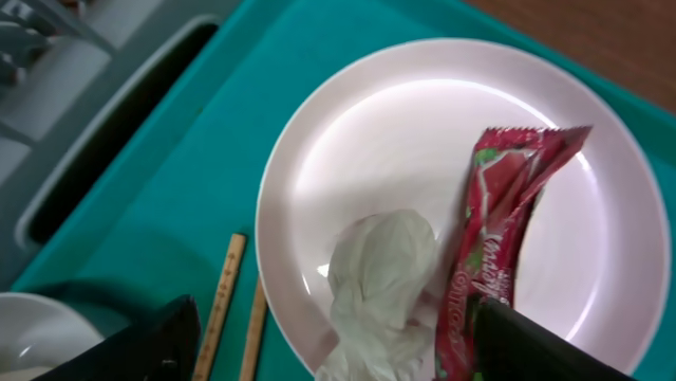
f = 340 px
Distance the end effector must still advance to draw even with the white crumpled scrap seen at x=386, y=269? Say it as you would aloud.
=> Forty-four millimetres.
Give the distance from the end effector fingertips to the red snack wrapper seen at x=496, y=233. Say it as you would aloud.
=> Eighty-five millimetres.
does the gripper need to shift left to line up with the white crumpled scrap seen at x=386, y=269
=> Nope.
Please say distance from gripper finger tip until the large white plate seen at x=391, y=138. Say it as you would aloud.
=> One hundred six millimetres.
